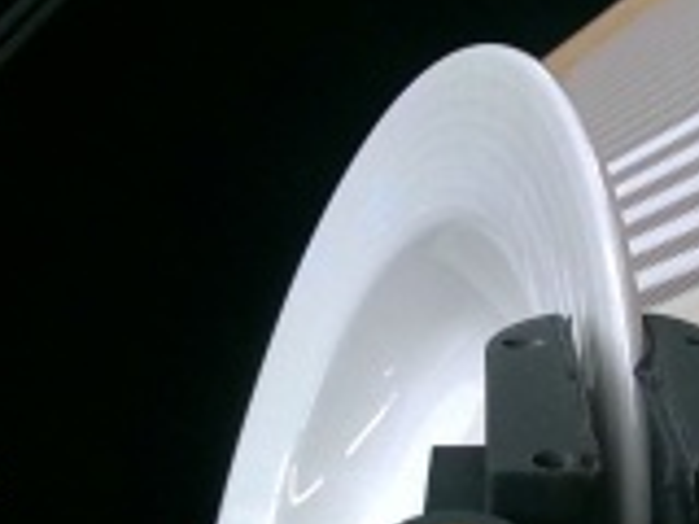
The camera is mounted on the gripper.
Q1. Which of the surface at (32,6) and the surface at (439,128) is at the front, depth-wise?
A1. surface at (439,128)

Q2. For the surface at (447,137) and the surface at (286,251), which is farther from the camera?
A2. surface at (286,251)

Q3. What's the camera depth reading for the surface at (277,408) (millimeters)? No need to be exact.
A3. 240

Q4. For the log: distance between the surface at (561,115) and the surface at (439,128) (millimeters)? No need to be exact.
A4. 54

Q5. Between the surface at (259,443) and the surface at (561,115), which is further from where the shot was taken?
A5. surface at (259,443)

